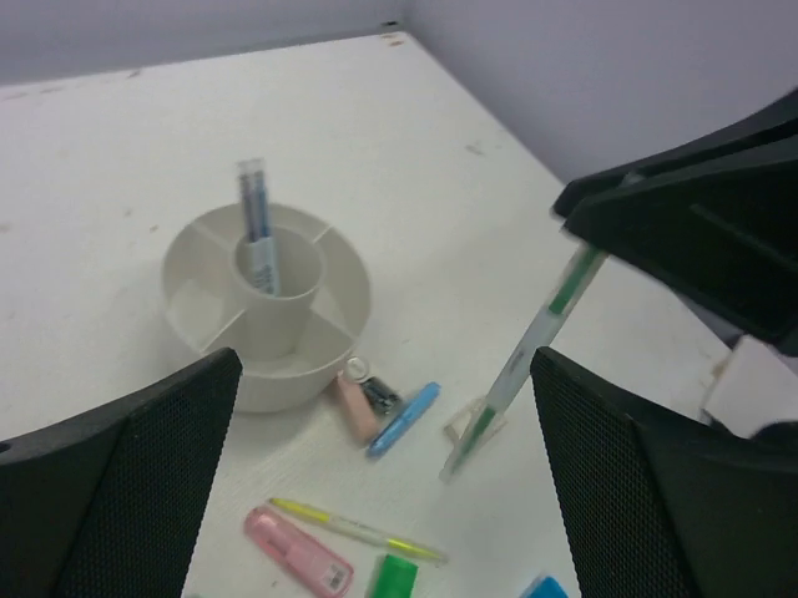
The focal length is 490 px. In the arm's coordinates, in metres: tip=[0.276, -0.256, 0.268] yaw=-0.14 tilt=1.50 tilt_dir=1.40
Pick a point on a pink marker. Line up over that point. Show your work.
Pink marker: at (326, 573)
Going straight down, the gripper lands at: (267, 544)
Error right in the image ≈ 0.042 m
Error up in the image ≈ -0.016 m
Image right, in the arm's axes = (cos(yaw), sin(yaw)) = (cos(-0.14), sin(-0.14)) = (0.990, -0.140)
Image up, in the arm's axes = (-sin(yaw), cos(yaw)) = (0.140, 0.990)
Move = error right × image right + error up × image up = 0.042 × (0.990, -0.140) + (-0.016) × (0.140, 0.990) = (0.039, -0.022) m
Goal = tip + move = (0.276, -0.256) + (0.039, -0.022) = (0.315, -0.278) m
Length of the move = √(0.039² + (-0.022)²) = 0.045 m
Already lined up (within 0.02 m)? 0.045 ≥ 0.02, so no
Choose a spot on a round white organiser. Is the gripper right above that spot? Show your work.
Round white organiser: at (208, 312)
Going straight down, the gripper lands at: (267, 544)
Error right in the image ≈ -0.070 m
Error up in the image ≈ 0.123 m
Image right, in the arm's axes = (cos(yaw), sin(yaw)) = (cos(-0.14), sin(-0.14)) = (0.990, -0.140)
Image up, in the arm's axes = (-sin(yaw), cos(yaw)) = (0.140, 0.990)
Move = error right × image right + error up × image up = -0.070 × (0.990, -0.140) + 0.123 × (0.140, 0.990) = (-0.052, 0.132) m
Goal = tip + move = (0.276, -0.256) + (-0.052, 0.132) = (0.224, -0.124) m
Length of the move = √((-0.052)² + 0.132²) = 0.142 m
Lined up (within 0.02 m)? 0.142 ≥ 0.02, so no
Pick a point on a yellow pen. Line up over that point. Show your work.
Yellow pen: at (308, 513)
Going straight down, the gripper lands at: (267, 544)
Error right in the image ≈ 0.026 m
Error up in the image ≈ 0.023 m
Image right, in the arm's axes = (cos(yaw), sin(yaw)) = (cos(-0.14), sin(-0.14)) = (0.990, -0.140)
Image up, in the arm's axes = (-sin(yaw), cos(yaw)) = (0.140, 0.990)
Move = error right × image right + error up × image up = 0.026 × (0.990, -0.140) + 0.023 × (0.140, 0.990) = (0.029, 0.019) m
Goal = tip + move = (0.276, -0.256) + (0.029, 0.019) = (0.305, -0.237) m
Length of the move = √(0.029² + 0.019²) = 0.035 m
Already lined up (within 0.02 m)? 0.035 ≥ 0.02, so no
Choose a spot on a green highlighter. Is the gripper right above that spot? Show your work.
Green highlighter: at (397, 572)
Going straight down, the gripper lands at: (267, 544)
Error right in the image ≈ 0.093 m
Error up in the image ≈ -0.014 m
Image right, in the arm's axes = (cos(yaw), sin(yaw)) = (cos(-0.14), sin(-0.14)) = (0.990, -0.140)
Image up, in the arm's axes = (-sin(yaw), cos(yaw)) = (0.140, 0.990)
Move = error right × image right + error up × image up = 0.093 × (0.990, -0.140) + (-0.014) × (0.140, 0.990) = (0.090, -0.027) m
Goal = tip + move = (0.276, -0.256) + (0.090, -0.027) = (0.366, -0.283) m
Length of the move = √(0.090² + (-0.027)²) = 0.094 m
Lined up (within 0.02 m)? 0.094 ≥ 0.02, so no
